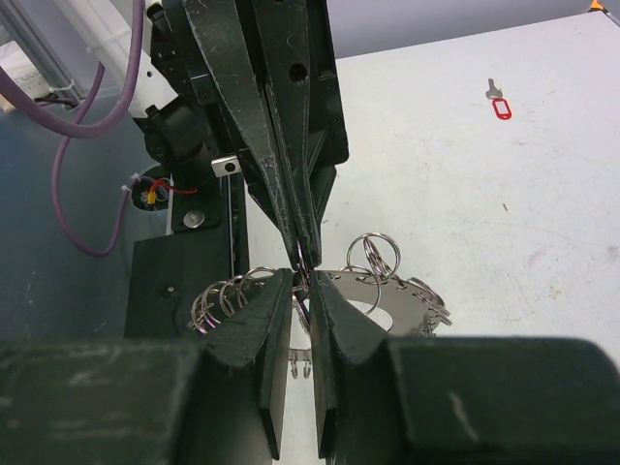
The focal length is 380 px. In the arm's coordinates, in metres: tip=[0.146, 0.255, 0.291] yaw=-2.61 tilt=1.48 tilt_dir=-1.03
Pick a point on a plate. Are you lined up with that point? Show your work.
Plate: at (392, 289)
Where the gripper would land if it went straight down: (303, 293)
Error right in the image ~ 0.039 m
Error up in the image ~ 0.009 m
Image right, in the arm's axes = (cos(yaw), sin(yaw)) = (cos(-2.61), sin(-2.61)) = (-0.862, -0.507)
Image up, in the arm's axes = (-sin(yaw), cos(yaw)) = (0.507, -0.862)
Move = error right * image right + error up * image up = 0.039 * (-0.862, -0.507) + 0.009 * (0.507, -0.862) = (-0.029, -0.028) m
New position = tip + move = (0.146, 0.255) + (-0.029, -0.028) = (0.117, 0.227) m
Distance to move = sqrt((-0.029)**2 + (-0.028)**2) = 0.040 m
Lined up (within 0.02 m)? 0.040 >= 0.02, so no
